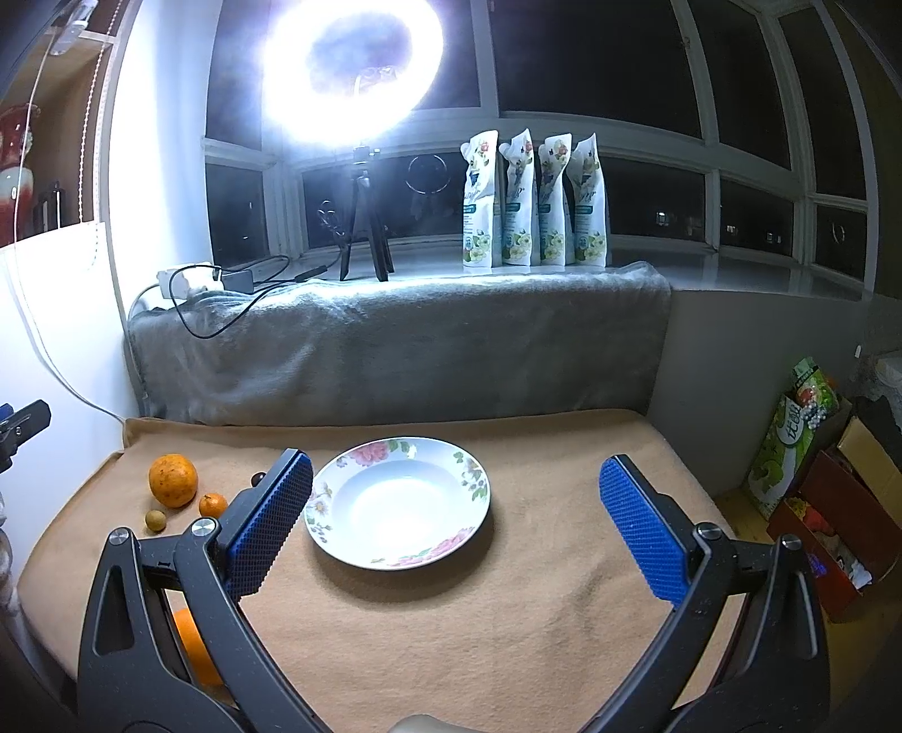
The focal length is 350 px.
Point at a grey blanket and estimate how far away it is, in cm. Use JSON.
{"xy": [367, 352], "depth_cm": 39.6}
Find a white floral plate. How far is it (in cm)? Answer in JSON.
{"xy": [396, 502], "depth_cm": 32.9}
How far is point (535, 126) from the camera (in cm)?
92.7
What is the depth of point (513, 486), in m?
0.343
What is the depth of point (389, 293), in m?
0.387
